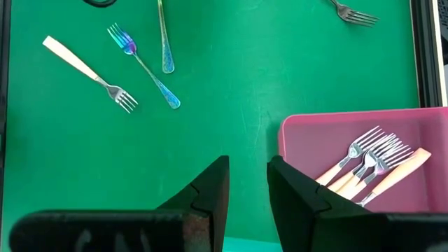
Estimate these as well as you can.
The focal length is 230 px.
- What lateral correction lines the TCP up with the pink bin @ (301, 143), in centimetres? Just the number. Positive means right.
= 11.2
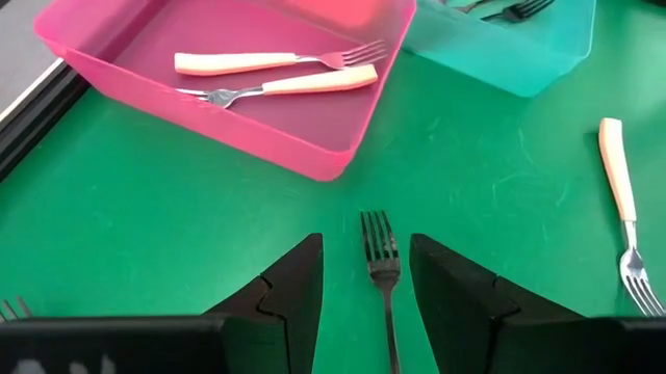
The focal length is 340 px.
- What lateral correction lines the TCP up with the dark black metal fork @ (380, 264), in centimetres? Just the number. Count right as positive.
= 2.3
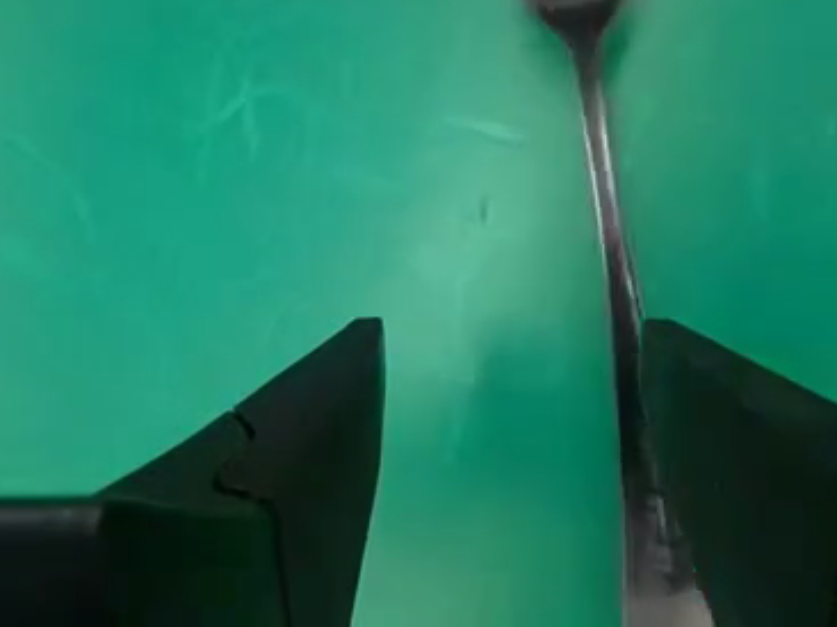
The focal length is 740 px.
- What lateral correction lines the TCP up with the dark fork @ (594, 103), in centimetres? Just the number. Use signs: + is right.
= 2.1
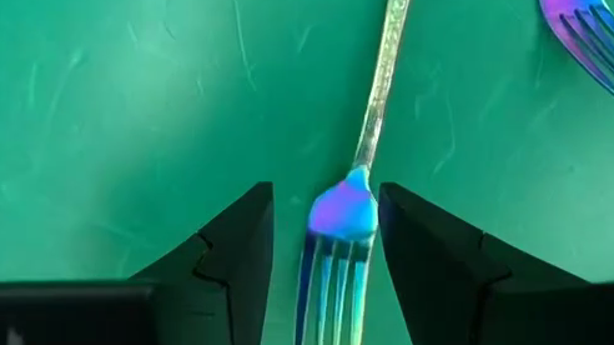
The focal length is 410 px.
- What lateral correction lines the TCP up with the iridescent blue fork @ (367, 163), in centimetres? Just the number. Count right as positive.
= 1.8
